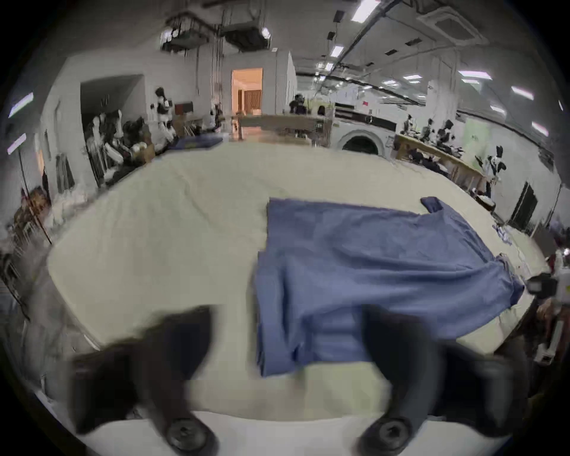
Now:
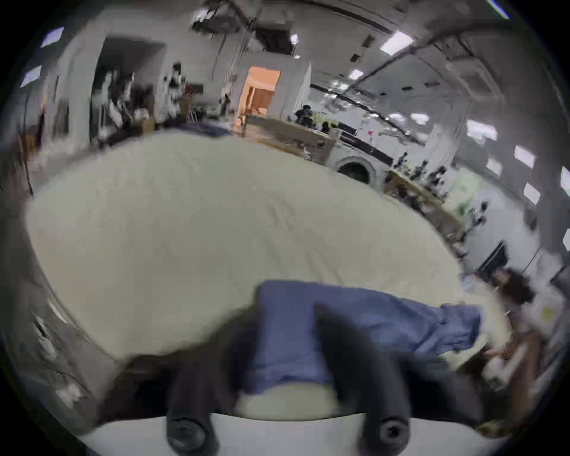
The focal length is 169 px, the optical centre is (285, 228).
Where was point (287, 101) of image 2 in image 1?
[278, 96]
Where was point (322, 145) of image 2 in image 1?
[321, 128]
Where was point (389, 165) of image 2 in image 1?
[393, 130]
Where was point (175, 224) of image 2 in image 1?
[174, 235]
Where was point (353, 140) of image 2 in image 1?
[350, 115]
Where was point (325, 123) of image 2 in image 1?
[321, 107]
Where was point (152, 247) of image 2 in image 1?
[154, 260]
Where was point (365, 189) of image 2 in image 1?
[372, 160]
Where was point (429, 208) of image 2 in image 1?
[447, 166]
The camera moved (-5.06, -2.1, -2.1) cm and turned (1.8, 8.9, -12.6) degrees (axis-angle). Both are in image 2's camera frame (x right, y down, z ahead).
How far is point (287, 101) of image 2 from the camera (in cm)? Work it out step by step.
Same point in image 1: (278, 96)
Lens distortion: too large to triangulate
Depth ≈ 487.0 cm
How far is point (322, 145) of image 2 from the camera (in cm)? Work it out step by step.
Same point in image 1: (321, 128)
Lens distortion: too large to triangulate
Depth ≈ 145.4 cm
